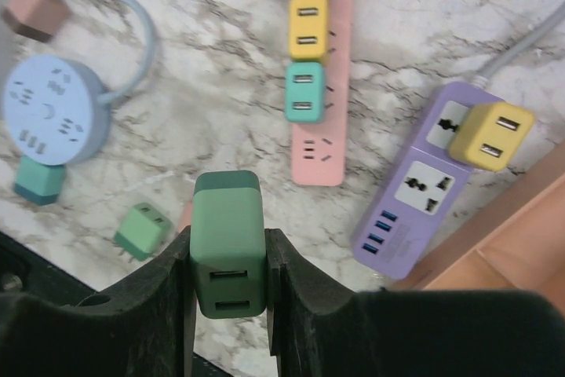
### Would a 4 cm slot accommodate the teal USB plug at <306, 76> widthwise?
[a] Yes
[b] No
a

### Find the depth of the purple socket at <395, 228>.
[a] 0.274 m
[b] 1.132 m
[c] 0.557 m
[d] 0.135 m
a

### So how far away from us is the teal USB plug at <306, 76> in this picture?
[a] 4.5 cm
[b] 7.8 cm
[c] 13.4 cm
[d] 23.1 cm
d

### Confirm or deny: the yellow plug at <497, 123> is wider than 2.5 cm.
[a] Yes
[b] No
a

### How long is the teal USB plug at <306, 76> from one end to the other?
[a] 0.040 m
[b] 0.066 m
a

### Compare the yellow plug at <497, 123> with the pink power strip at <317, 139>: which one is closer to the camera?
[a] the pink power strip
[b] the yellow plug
b

